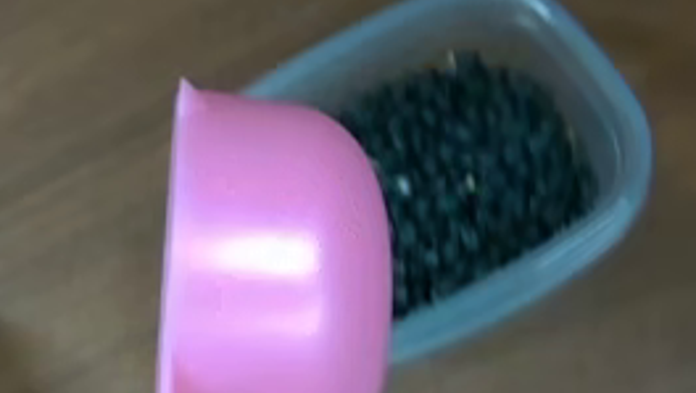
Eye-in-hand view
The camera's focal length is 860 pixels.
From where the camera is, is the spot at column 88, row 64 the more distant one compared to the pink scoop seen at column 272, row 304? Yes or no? Yes
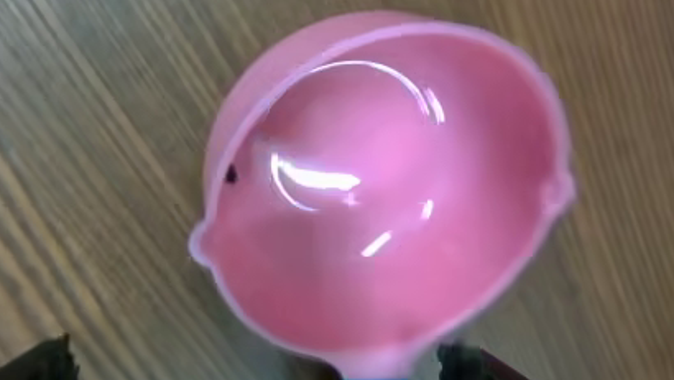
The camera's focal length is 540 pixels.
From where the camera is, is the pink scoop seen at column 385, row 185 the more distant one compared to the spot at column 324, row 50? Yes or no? Yes
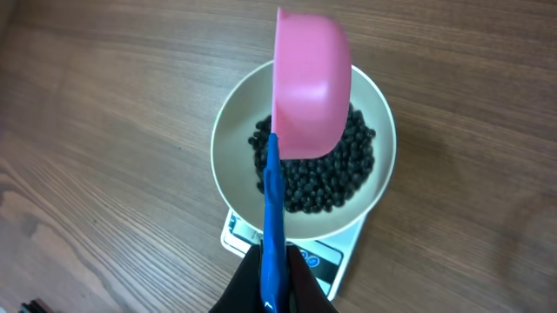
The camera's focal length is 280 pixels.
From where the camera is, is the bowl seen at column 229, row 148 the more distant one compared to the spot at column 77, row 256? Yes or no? No
